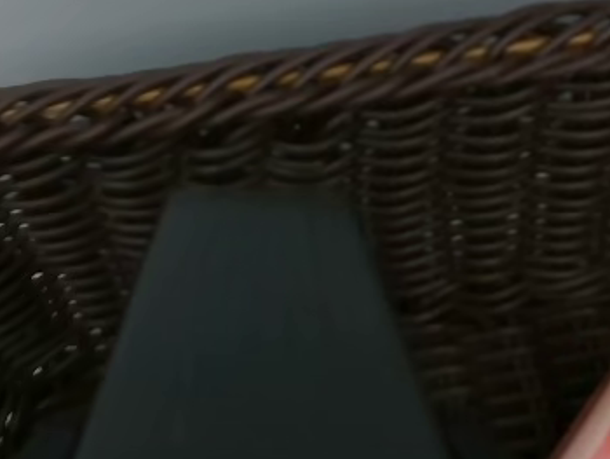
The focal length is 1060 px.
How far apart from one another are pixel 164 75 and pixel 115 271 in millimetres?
68

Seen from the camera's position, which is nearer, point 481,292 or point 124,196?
point 124,196

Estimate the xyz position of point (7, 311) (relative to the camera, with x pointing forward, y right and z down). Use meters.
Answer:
(0.273, -0.077, 0.022)

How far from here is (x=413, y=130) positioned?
0.789 feet

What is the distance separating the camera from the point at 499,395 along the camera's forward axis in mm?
284

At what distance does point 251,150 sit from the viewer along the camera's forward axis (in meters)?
0.237

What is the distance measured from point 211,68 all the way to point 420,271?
0.291ft

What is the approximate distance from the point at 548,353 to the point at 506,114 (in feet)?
0.259

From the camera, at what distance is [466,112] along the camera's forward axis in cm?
24.0

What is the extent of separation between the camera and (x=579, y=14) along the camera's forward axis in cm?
23.4

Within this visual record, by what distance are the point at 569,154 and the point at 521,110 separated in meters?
0.022

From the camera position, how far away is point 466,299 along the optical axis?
296 mm

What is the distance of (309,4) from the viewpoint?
11.44 inches

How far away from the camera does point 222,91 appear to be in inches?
8.88

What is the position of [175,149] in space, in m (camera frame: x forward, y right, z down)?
(0.233, -0.029, -0.018)

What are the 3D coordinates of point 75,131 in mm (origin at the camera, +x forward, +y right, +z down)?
(225, -49, -21)

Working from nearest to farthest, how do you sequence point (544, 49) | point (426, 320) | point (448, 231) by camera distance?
point (544, 49)
point (448, 231)
point (426, 320)

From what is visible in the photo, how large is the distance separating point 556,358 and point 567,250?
0.029m

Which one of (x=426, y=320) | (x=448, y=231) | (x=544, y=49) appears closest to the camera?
(x=544, y=49)

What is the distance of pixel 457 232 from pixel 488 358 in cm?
3.7

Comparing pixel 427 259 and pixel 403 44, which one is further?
pixel 427 259

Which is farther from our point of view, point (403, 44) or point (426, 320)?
point (426, 320)

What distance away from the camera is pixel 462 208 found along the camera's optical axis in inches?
10.58
